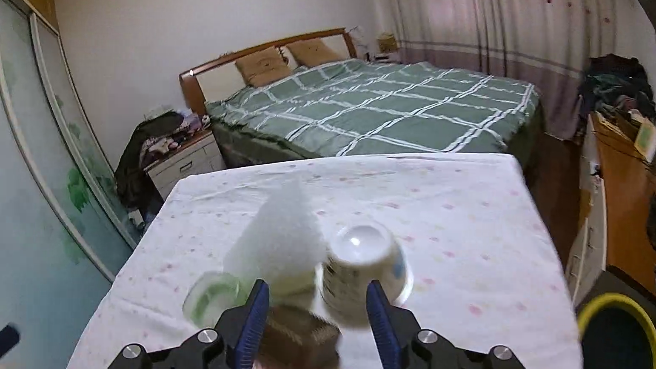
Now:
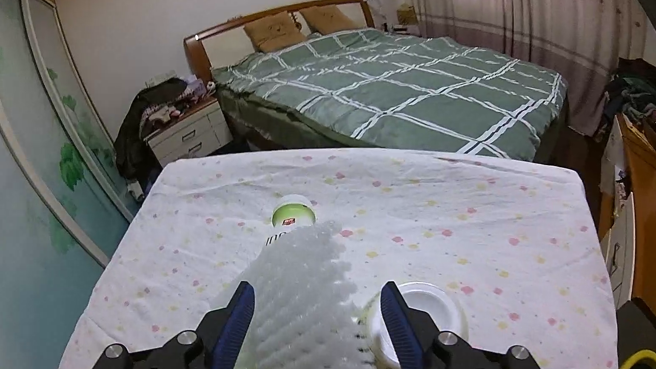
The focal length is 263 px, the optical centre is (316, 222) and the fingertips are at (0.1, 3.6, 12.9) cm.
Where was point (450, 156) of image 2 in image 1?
[400, 155]
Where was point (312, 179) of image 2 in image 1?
[296, 180]
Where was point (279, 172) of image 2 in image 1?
[272, 177]
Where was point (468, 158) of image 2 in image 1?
[415, 155]
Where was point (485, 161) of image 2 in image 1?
[428, 155]
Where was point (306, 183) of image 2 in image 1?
[292, 183]
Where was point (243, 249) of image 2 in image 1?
[247, 229]
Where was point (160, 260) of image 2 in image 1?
[179, 245]
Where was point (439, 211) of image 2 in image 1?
[391, 194]
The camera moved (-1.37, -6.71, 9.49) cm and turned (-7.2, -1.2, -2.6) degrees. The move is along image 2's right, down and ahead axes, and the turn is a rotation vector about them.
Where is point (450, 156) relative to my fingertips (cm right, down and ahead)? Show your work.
Match in image 1: (400, 155)
Lens distortion: too large to triangulate
Estimated depth ≈ 26.3 cm
Right of the camera ≈ 15.2 cm
Down from the camera ≈ -7.4 cm
Offset = (right, down, depth) - fingertips = (15.2, -7.4, 26.3) - (0.1, 3.6, 12.9) = (15.1, -11.0, 13.4) cm
Between the fingers? no
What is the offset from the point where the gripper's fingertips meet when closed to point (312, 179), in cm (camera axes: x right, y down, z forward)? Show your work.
Match in image 1: (296, 180)
Lens distortion: small
Corrected for the turn = (296, 180) rotated by (7.2, 1.2, 2.6) degrees = (304, 145)
Disparity in y = 145 - 179 = -34 px
Pixels from centre = 145 - 222 = -77 px
Depth = (focal length · move down - pixels from centre · move ahead) / disparity = (263 · (-6.71) - (-77) · 9.49) / (-34) = (-1764.73 - (-730.73)) / (-34) = -1034 / (-34) = 30.4 cm
Right of the camera = (x - centre x) · depth / focal length = (312 - 316) · 30.4 / 263 = -0.5 cm
Down from the camera = (y - centre y) · depth / focal length = (179 - 222) · 30.4 / 263 = -5.0 cm
Offset = (right, down, depth) - fingertips = (-0.5, -5.0, 30.4) - (0.1, 3.6, 12.9) = (-0.6, -8.6, 17.5) cm
Between the fingers? no
